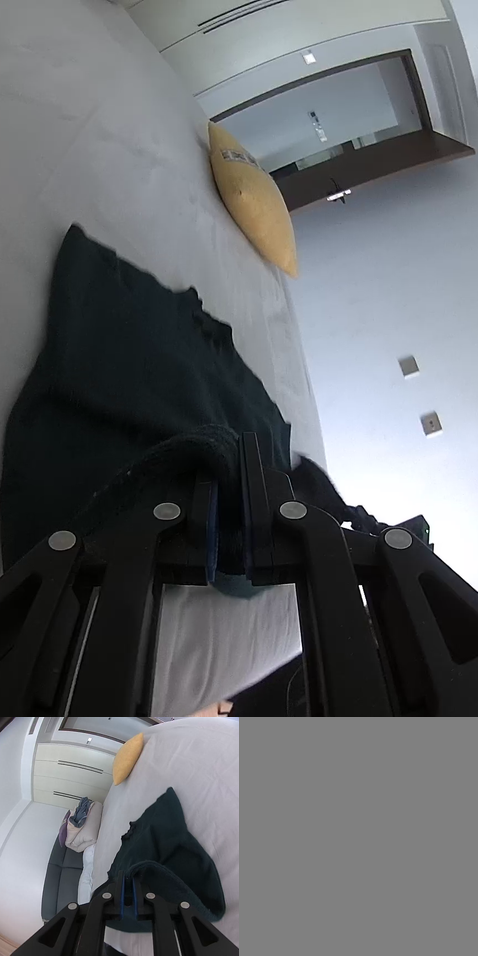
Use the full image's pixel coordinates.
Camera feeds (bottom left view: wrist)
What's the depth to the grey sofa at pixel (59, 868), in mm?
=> 1557 mm.
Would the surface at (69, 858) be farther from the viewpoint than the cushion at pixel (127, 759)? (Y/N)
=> Y.
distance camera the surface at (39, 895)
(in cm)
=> 131.6 cm.
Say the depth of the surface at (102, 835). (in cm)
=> 110.3 cm.
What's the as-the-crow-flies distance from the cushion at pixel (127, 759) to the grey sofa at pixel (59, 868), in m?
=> 1.695 m.
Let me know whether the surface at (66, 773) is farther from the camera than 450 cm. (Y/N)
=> N.
